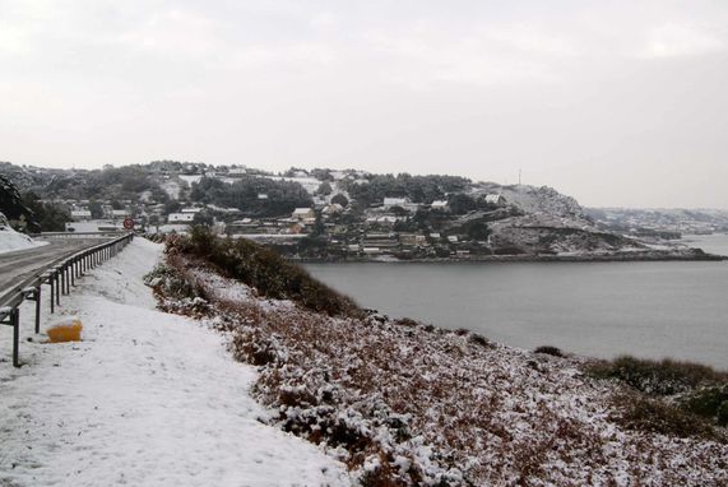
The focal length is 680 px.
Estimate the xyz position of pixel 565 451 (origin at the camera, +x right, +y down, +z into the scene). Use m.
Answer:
(3.98, 4.12, 12.93)

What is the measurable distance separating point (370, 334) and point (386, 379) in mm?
7365

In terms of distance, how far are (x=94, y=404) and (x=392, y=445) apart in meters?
4.13

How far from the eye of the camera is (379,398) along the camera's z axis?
13530 mm

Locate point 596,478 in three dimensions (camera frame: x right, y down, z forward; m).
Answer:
(4.13, 4.19, 11.58)

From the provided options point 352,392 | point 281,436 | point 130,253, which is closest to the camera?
point 281,436

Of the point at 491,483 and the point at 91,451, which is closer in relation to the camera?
the point at 91,451

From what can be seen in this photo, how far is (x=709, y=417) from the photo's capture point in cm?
1782

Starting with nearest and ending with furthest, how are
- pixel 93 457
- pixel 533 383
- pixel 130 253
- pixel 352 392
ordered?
1. pixel 93 457
2. pixel 352 392
3. pixel 533 383
4. pixel 130 253

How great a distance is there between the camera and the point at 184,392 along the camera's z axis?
34.1ft

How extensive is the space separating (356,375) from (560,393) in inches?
258

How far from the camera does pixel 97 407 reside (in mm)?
8633

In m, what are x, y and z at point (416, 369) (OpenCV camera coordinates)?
(1.46, 3.48, 18.41)

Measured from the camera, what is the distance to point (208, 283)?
88.6 feet

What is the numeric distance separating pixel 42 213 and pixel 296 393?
57864mm

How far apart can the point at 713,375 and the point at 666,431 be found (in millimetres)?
11373

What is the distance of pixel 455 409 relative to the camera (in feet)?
48.6

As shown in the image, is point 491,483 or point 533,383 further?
point 533,383

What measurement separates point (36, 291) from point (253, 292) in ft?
55.1

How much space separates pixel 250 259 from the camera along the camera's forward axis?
33543mm

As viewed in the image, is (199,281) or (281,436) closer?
(281,436)

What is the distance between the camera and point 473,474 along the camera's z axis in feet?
35.2

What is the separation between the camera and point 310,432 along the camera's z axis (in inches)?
394
